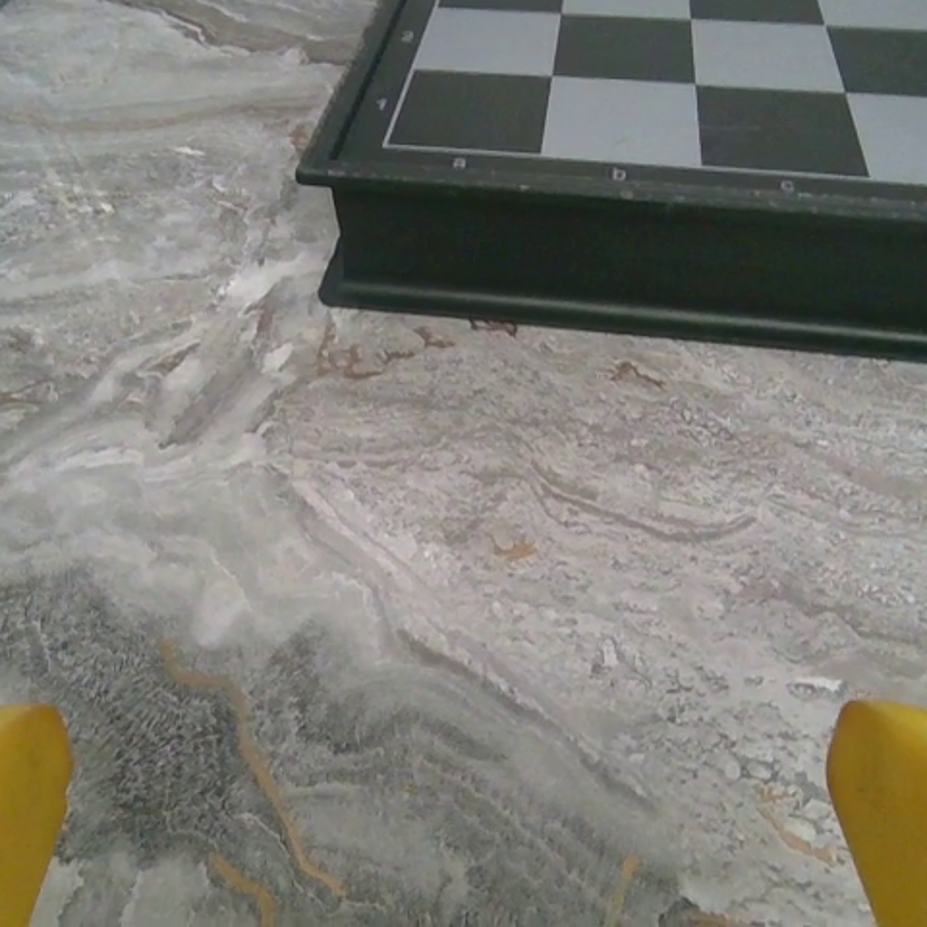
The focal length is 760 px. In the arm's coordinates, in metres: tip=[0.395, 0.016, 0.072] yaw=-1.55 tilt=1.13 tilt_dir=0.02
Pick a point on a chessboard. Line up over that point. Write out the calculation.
Chessboard: pixel (676, 213)
Where the gripper would land: (450, 851)
Error right in the image: about 0.056 m
Error up in the image: about 0.129 m
Image right, in the arm's axes = (cos(yaw), sin(yaw)) = (cos(-1.55), sin(-1.55)) = (0.021, -1.000)
Image up, in the arm's axes = (-sin(yaw), cos(yaw)) = (1.000, 0.021)
Move = error right * image right + error up * image up = 0.056 * (0.021, -1.000) + 0.129 * (1.000, 0.021) = (0.130, -0.053) m
Goal = tip + move = (0.395, 0.016) + (0.130, -0.053) = (0.525, -0.037) m
Length of the move = sqrt(0.130^2 + (-0.053)^2) = 0.140 m
Lined up before the move (within 0.02 m)? 0.140 >= 0.02, so no
